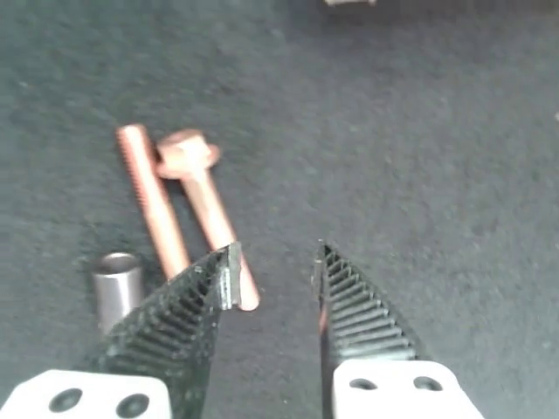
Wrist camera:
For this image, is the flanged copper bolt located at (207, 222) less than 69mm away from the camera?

Nope.

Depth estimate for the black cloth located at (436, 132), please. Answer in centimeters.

14.1cm.

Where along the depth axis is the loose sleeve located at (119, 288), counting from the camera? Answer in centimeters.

13.8cm.

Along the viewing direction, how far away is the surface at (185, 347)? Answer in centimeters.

8.8cm.

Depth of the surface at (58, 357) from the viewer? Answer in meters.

0.158m.

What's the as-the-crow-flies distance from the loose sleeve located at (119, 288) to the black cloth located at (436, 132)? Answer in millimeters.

124mm.

